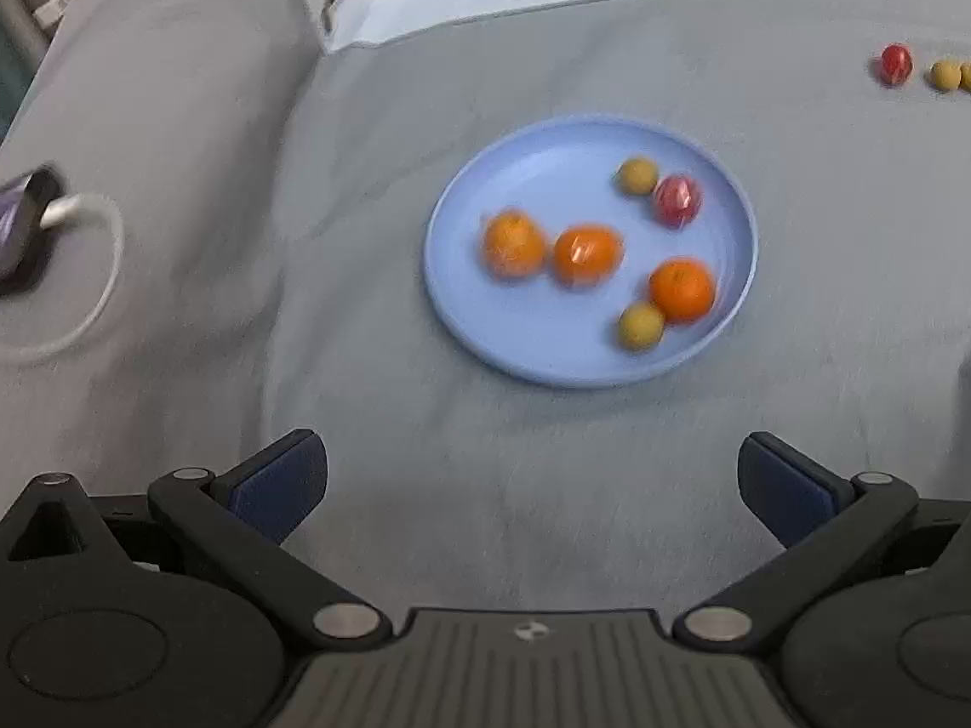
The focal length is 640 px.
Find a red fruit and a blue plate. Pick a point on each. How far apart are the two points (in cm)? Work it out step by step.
Red fruit: pixel (680, 193), depth ~ 37.7 cm
Blue plate: pixel (543, 332), depth ~ 36.1 cm
Offset across the image ~ 11.8 cm
Depth offset = 37.7 - 36.1 = 1.6 cm
Total distance = sqrt(offset across the image**2 + depth offset**2) = sqrt(11.8**2 + 1.6**2) = 11.9 cm
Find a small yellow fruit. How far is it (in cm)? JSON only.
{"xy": [642, 320], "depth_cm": 33.6}
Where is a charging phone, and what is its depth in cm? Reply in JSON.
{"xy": [13, 247], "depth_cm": 22.9}
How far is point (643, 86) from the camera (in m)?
0.470
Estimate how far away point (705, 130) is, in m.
0.437
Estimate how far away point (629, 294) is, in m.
0.366
